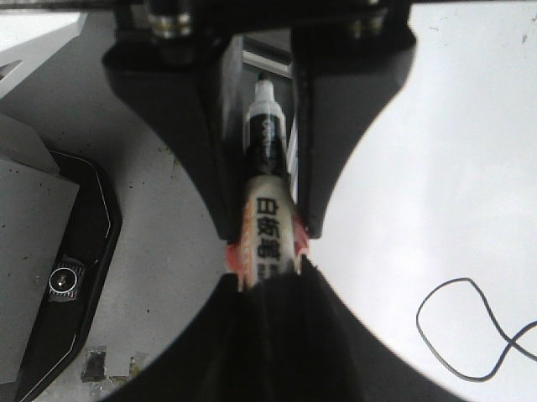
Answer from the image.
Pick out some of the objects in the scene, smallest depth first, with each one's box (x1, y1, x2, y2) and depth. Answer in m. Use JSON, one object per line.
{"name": "black plastic part", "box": [292, 15, 415, 239], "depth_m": 0.088}
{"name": "black plastic part", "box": [103, 38, 243, 240], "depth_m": 0.097}
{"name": "black plastic part", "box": [15, 151, 122, 402], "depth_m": 0.887}

